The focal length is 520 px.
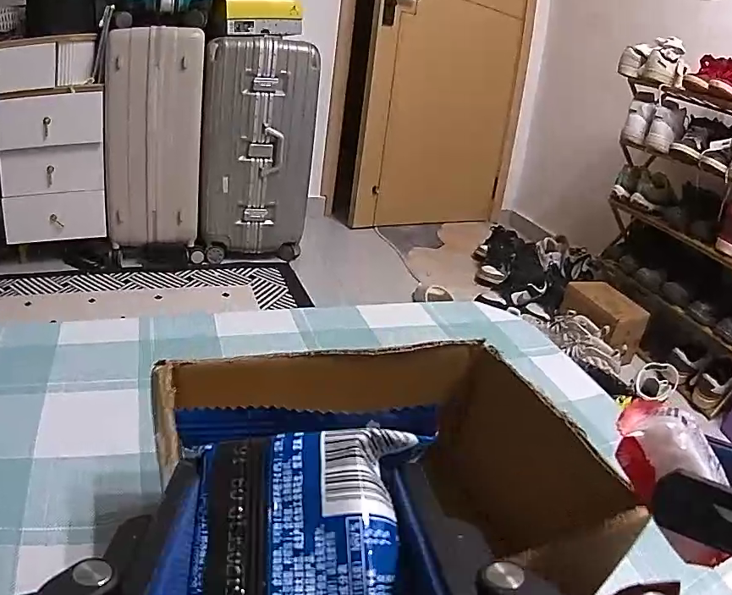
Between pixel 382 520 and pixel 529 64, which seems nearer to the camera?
pixel 382 520

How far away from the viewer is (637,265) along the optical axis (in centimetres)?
171.9

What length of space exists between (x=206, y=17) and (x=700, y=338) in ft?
6.527

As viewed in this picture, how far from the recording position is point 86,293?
1.538 meters

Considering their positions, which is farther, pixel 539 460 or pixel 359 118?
pixel 359 118

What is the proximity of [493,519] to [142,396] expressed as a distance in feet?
0.993

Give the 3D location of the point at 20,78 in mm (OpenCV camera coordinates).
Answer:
(-1081, -748, 1315)

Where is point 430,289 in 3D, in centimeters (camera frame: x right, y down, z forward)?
(21.8, -3.0, 176.3)

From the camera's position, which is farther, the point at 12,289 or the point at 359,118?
the point at 359,118

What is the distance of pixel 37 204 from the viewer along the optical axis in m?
1.536

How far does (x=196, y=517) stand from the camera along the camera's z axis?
0.094 metres

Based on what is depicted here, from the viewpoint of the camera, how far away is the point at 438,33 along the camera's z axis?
6.947ft

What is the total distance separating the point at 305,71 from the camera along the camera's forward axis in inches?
65.42

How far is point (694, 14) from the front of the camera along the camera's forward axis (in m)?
1.531

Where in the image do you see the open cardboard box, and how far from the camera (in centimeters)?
[525, 454], 31.3 centimeters

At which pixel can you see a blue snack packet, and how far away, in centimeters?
(300, 554), 8.7 centimeters

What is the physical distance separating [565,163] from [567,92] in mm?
357

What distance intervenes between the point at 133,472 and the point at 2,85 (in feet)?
5.277

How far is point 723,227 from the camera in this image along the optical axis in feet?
4.601
